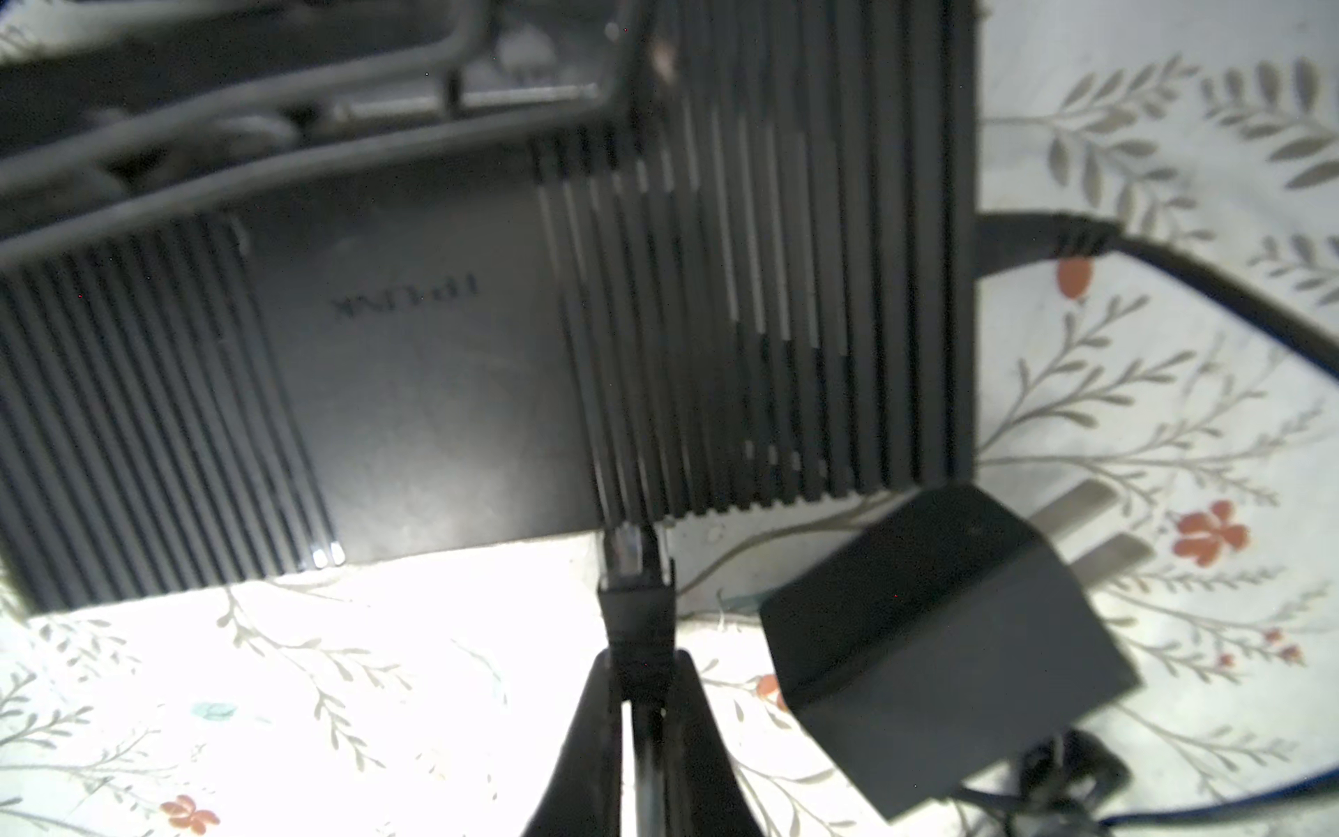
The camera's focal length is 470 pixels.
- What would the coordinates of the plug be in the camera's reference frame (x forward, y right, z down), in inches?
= [3.2, -0.1, 1.0]
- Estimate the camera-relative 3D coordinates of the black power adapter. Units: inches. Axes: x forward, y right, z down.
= [3.1, 2.0, 1.6]
